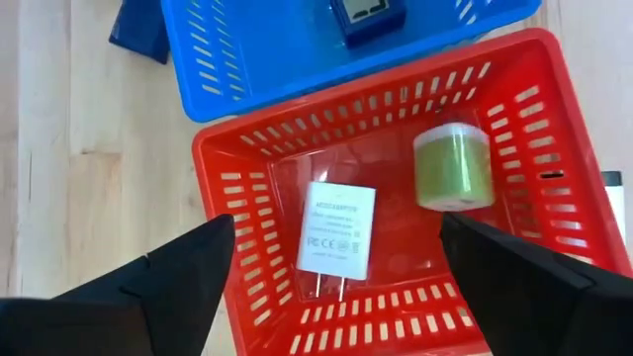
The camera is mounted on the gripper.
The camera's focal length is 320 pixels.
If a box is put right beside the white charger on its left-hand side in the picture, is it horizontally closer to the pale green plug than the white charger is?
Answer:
no
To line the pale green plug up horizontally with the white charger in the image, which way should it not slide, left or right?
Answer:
right
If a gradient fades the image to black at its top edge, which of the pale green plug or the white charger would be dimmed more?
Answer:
the pale green plug
